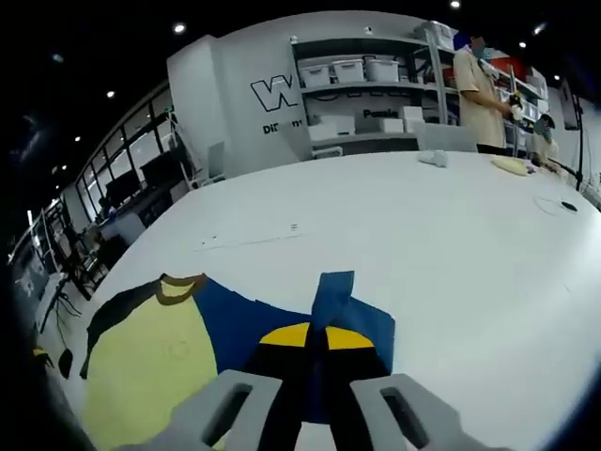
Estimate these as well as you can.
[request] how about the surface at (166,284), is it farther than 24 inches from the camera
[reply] no
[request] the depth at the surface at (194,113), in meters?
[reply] 1.772 meters
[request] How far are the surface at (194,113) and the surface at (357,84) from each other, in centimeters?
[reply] 188.7 centimeters
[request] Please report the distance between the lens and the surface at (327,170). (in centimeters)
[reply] 71.0 centimeters
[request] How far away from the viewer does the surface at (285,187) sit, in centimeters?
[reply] 63.4 centimeters
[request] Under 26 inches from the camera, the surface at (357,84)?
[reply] no
